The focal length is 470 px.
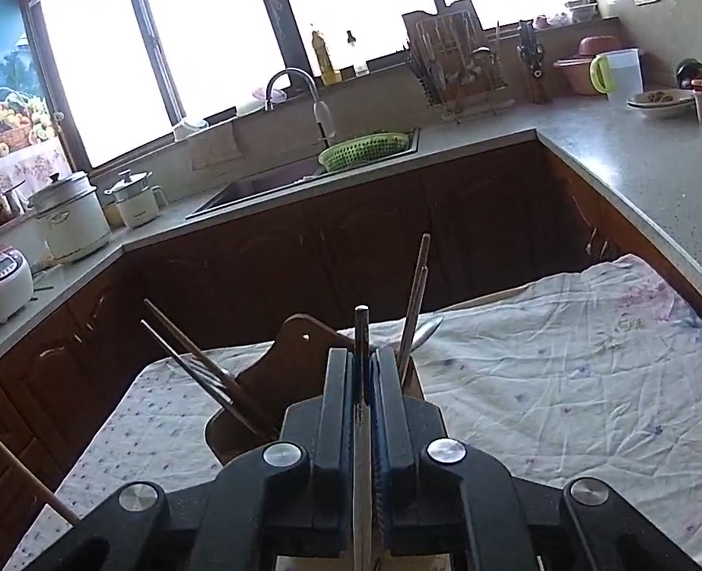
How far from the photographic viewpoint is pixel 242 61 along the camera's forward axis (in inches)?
76.09

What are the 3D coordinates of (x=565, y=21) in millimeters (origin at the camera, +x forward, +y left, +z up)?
(1553, -890, 1062)

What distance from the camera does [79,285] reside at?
4.368 ft

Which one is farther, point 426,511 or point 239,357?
point 239,357

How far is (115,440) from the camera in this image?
55.5 centimetres

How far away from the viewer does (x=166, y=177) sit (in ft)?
6.682

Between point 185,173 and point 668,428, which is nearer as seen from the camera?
point 668,428

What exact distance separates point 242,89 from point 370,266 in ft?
3.722

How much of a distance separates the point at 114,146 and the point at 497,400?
239.5cm

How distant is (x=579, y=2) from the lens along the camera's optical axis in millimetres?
1574

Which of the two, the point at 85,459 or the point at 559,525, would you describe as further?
the point at 85,459

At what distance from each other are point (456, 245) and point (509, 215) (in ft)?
0.622

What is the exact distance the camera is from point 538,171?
1270 millimetres

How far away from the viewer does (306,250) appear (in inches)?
58.80

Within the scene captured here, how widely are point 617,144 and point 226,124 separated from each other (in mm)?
1577

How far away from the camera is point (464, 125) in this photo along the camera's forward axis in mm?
1486

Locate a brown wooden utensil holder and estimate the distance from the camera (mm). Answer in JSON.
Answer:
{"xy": [300, 343], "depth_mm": 322}

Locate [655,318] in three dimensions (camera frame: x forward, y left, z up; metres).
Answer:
(0.421, -0.322, -0.043)

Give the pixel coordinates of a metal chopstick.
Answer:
[363, 480]
